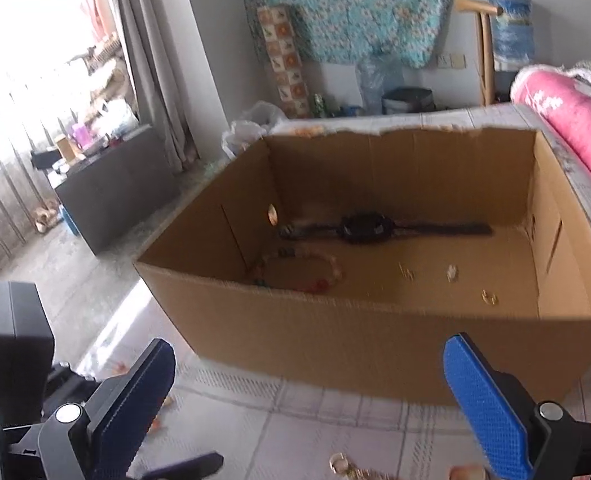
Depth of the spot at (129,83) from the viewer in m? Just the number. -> 1.661
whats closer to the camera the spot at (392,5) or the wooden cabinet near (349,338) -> No wooden cabinet visible.
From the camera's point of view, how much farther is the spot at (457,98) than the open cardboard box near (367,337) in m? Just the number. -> 1.652
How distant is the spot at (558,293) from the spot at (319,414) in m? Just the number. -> 0.195
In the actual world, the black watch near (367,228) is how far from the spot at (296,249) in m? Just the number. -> 0.081
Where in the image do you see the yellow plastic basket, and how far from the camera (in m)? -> Yellow plastic basket not visible.
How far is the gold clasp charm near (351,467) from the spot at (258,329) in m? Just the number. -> 0.112
